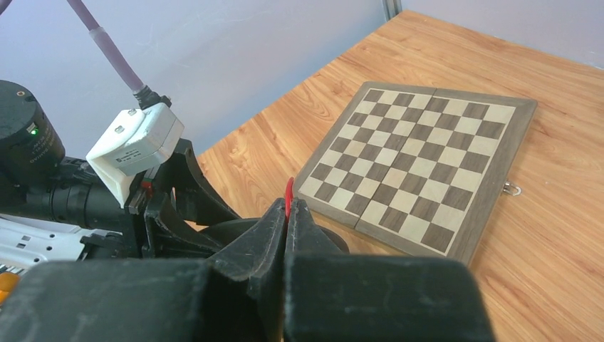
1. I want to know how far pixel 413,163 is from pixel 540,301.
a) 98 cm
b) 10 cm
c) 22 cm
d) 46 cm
c)
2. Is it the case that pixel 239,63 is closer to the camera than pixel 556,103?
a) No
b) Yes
a)
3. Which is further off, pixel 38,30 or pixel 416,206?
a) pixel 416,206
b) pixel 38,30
b)
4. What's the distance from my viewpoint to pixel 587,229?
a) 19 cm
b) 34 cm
b)
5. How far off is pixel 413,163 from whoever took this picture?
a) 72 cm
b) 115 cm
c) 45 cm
c)
